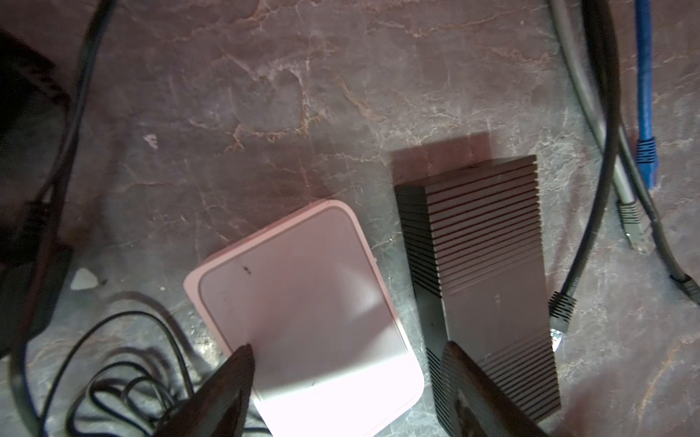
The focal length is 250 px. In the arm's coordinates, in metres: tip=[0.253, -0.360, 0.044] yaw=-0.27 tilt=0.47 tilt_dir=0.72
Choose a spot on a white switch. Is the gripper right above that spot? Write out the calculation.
White switch: at (303, 302)
Where the gripper would land: (335, 337)
Gap right in the image ≈ -0.014 m
Gap up in the image ≈ 0.016 m
Image right, in the arm's axes = (cos(yaw), sin(yaw)) = (cos(-0.27), sin(-0.27)) = (0.964, -0.267)
Image up, in the arm's axes = (-sin(yaw), cos(yaw)) = (0.267, 0.964)
Move = gap right × image right + gap up × image up = -0.014 × (0.964, -0.267) + 0.016 × (0.267, 0.964) = (-0.009, 0.019) m
Goal = tip + move = (0.253, -0.360) + (-0.009, 0.019) = (0.244, -0.341) m
Length of the move = √((-0.009)² + 0.019²) = 0.021 m
Lined up (within 0.02 m)? 0.021 ≥ 0.02, so no
